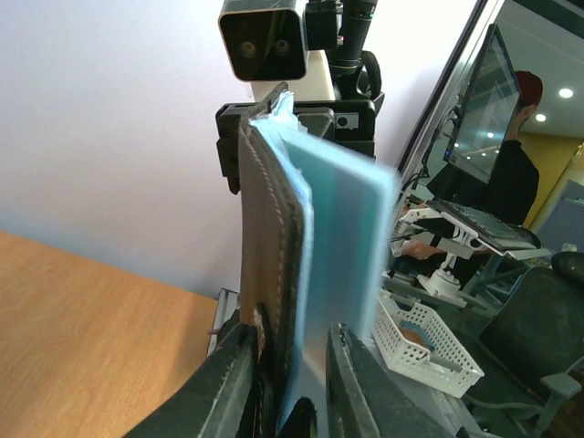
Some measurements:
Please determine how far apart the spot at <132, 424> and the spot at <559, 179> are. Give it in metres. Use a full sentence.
A string stretched from the spot at <132, 424> to the spot at <559, 179> would measure 4.559 metres.
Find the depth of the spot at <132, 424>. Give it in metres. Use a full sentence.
Along the camera's viewing axis, the spot at <132, 424> is 0.465 metres out.
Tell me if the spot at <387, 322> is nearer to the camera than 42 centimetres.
no
